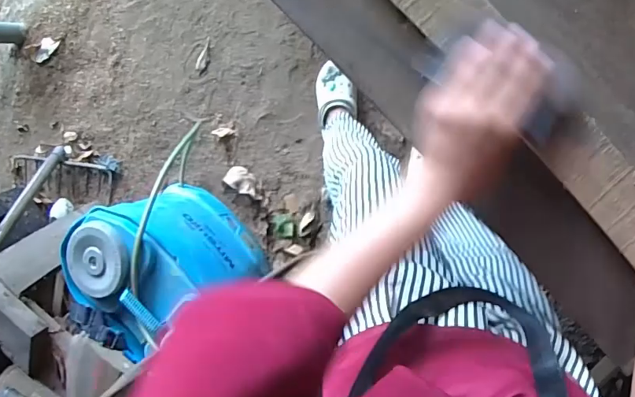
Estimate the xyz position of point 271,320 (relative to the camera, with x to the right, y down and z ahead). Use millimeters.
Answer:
(-28, 68, 275)

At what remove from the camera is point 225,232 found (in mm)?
1180

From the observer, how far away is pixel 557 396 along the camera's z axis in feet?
1.044

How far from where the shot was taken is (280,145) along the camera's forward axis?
1251 mm

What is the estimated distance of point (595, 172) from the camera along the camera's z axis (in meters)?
0.364

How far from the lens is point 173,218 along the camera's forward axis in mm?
1026

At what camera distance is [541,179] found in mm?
383

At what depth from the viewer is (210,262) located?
3.318 ft

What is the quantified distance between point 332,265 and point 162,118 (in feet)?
3.583

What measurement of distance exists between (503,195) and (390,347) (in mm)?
164

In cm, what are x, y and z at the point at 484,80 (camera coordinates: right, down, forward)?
(11.8, -8.9, 33.4)

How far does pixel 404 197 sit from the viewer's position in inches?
13.70

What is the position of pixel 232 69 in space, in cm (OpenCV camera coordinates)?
(-23.5, -32.9, 121.9)

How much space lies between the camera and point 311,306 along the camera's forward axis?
29.3cm
